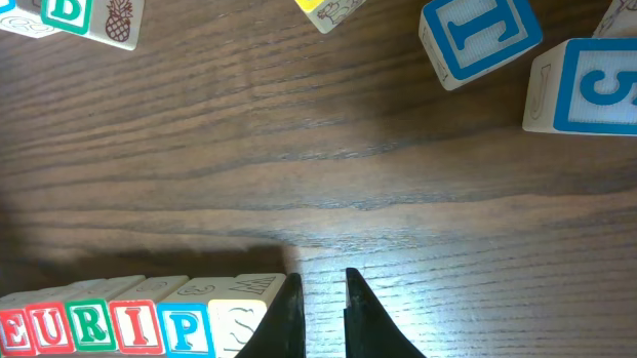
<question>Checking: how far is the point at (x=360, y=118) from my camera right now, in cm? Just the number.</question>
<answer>15.7</answer>
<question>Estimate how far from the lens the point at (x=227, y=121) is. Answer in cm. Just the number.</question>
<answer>17.4</answer>
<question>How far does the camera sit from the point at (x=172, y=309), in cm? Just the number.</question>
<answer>16.2</answer>
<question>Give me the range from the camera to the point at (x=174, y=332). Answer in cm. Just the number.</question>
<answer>16.4</answer>
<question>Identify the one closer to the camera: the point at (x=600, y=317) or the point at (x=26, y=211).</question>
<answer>point at (x=600, y=317)</answer>
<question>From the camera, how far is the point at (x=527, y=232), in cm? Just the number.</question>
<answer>14.6</answer>
